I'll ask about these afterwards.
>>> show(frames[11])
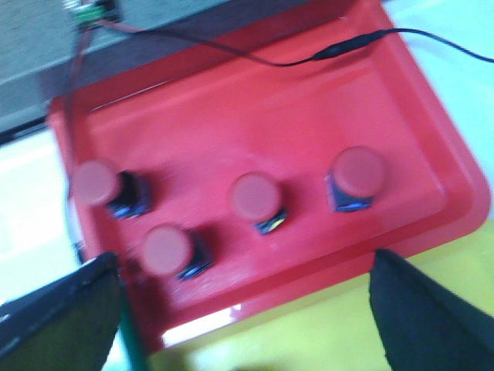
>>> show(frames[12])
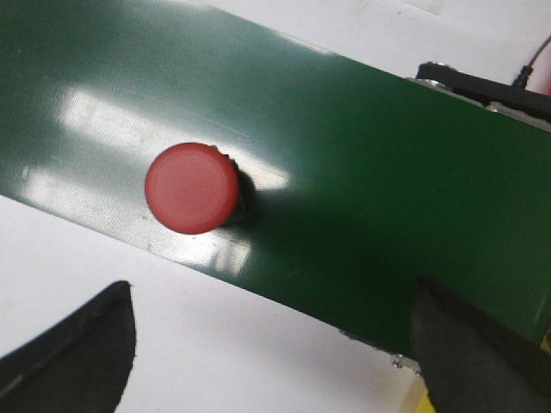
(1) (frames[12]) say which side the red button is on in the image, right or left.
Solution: Left
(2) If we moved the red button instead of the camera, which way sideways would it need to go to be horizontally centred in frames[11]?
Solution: Left
